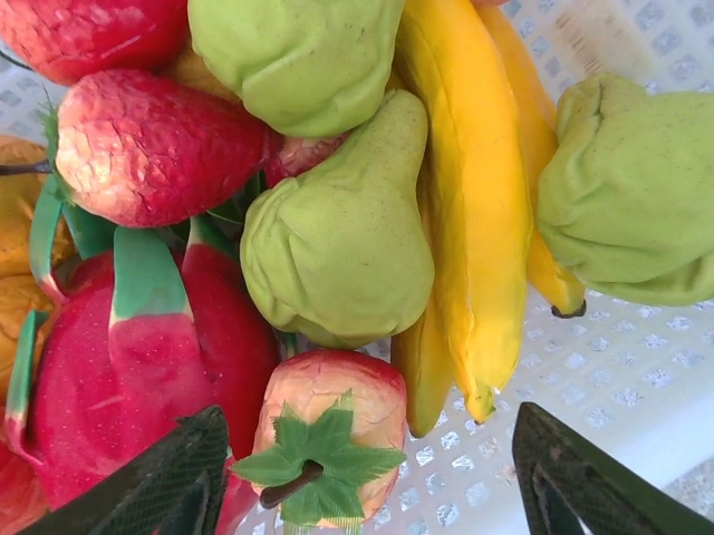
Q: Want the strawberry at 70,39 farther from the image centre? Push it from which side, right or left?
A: right
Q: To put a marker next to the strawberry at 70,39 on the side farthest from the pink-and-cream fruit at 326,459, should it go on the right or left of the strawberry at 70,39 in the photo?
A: left
